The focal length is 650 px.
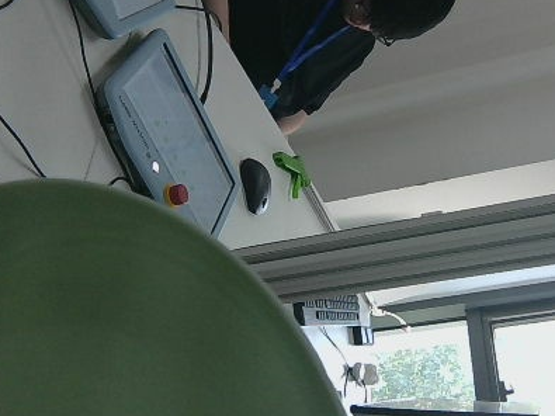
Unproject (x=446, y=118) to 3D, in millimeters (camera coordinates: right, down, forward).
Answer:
(674, -358, 2568)

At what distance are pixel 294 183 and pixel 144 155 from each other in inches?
25.18

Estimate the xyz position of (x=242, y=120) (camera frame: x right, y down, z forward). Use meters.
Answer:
(-0.068, -0.172, 1.283)

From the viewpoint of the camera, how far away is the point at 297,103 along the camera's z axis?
1.676m

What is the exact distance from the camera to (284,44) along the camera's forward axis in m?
1.535

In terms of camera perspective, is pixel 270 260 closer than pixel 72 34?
Yes

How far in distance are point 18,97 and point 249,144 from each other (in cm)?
60.6

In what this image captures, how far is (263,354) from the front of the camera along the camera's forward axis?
0.209m

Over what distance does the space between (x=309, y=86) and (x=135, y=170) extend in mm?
868

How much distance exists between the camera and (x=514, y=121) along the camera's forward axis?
243.7 cm

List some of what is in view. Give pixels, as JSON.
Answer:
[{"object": "plate", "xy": [89, 374]}]

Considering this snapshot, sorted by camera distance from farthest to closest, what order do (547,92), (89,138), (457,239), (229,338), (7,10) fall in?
(547,92), (89,138), (7,10), (457,239), (229,338)

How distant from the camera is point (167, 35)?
99.4cm

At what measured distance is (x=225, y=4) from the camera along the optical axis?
1423mm

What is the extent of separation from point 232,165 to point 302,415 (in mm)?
925

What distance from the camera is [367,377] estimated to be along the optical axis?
1.672 metres

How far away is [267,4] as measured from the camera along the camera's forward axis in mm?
1486

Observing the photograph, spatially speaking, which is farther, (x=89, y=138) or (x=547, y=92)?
(x=547, y=92)
